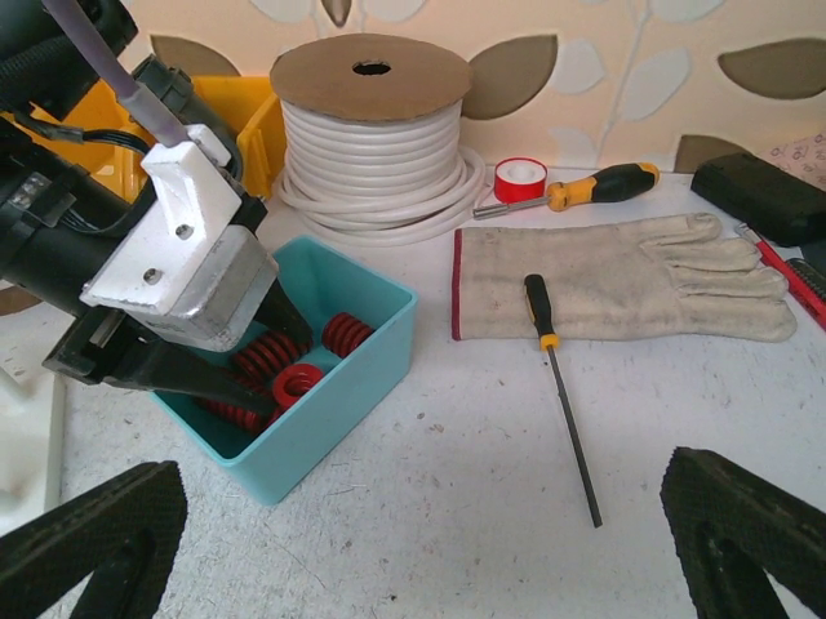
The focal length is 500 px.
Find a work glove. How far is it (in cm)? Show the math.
Position in the image: (621, 276)
Edges: (451, 281), (780, 277)
Span in pixels = sqrt((780 - 451)^2 + (281 - 277)^2) = 329 px
True span ≈ 24.6 cm
Distance = focal length * true span / span in pixels = 500 * 24.6 / 329 = 37.4 cm
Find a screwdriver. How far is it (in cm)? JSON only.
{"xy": [581, 190], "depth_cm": 46.5}
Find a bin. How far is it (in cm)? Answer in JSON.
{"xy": [337, 400], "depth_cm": 28.2}
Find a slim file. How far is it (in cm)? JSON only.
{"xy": [563, 386], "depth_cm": 31.9}
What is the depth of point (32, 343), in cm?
38.6
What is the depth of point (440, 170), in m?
0.450
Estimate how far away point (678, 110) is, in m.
0.503
